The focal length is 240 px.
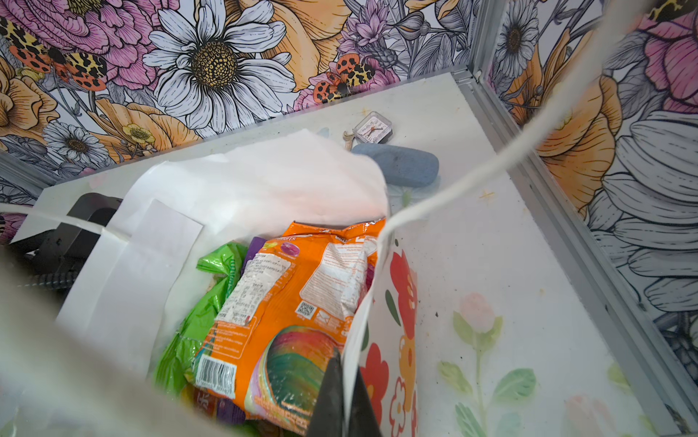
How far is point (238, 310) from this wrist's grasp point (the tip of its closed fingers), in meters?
0.110

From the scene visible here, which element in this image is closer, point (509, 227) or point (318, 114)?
point (509, 227)

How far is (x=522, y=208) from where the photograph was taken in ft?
1.209

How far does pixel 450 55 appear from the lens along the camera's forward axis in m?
0.563

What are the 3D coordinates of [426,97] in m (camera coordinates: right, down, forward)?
(0.181, -0.267, 0.522)

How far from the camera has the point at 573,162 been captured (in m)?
0.386

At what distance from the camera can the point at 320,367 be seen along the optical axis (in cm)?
13.9

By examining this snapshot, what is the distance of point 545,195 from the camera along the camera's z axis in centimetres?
40.0

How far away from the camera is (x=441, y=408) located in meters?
0.281

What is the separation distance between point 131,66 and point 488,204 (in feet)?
2.392

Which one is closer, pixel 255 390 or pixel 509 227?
pixel 255 390

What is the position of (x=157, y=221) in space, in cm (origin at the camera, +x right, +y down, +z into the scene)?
(-16.4, -0.9, 21.7)

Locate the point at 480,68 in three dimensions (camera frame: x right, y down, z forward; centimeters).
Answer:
(31.6, -34.9, 55.9)

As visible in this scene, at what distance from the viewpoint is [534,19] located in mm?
406

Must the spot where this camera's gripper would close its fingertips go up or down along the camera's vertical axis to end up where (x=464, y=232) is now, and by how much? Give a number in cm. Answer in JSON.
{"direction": "up", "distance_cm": 4.9}

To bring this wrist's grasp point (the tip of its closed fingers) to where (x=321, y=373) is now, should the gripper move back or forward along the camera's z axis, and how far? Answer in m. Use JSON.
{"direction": "forward", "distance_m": 0.043}

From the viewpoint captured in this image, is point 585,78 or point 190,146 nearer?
point 585,78

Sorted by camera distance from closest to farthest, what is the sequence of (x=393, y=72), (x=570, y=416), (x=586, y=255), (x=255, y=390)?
(x=255, y=390) → (x=570, y=416) → (x=586, y=255) → (x=393, y=72)

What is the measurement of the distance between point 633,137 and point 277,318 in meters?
0.449

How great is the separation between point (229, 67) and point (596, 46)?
613mm

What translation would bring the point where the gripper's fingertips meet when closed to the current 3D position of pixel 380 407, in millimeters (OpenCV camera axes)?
(17, 18, 7)

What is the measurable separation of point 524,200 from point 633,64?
0.566ft

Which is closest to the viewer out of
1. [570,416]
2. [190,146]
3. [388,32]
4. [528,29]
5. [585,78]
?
[570,416]

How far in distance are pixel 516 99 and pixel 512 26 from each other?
0.393 feet

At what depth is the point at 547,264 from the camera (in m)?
0.326

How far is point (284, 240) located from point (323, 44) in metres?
0.487

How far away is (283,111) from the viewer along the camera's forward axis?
0.624 metres
